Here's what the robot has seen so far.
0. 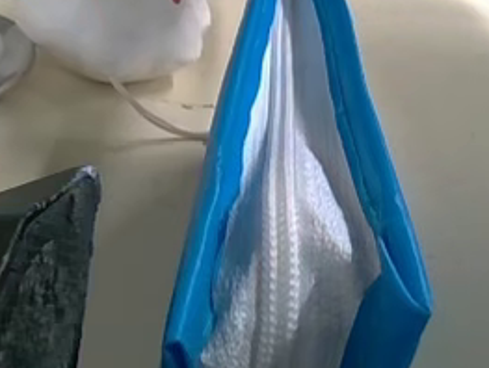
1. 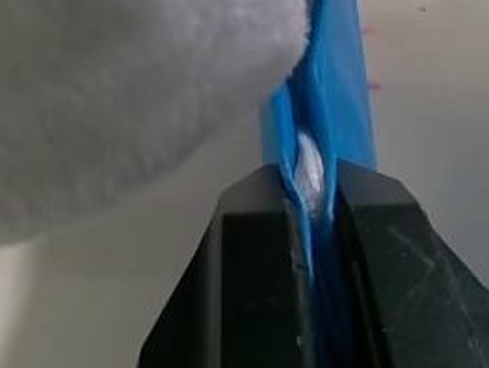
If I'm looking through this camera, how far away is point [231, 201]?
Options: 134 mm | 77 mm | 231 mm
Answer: 77 mm
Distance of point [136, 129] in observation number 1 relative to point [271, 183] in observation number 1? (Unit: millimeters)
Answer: 20 mm.
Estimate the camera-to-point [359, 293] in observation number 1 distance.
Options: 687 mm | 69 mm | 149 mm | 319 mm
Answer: 69 mm
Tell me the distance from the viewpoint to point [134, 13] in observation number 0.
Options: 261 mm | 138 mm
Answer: 261 mm
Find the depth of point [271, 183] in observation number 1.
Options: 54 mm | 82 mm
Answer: 82 mm
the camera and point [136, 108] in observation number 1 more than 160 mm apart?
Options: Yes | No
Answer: No
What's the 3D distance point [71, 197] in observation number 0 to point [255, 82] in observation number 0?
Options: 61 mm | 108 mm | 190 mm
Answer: 61 mm
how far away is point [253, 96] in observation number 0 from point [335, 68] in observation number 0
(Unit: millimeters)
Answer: 21 mm.
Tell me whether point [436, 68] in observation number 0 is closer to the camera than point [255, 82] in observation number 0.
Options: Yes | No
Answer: No
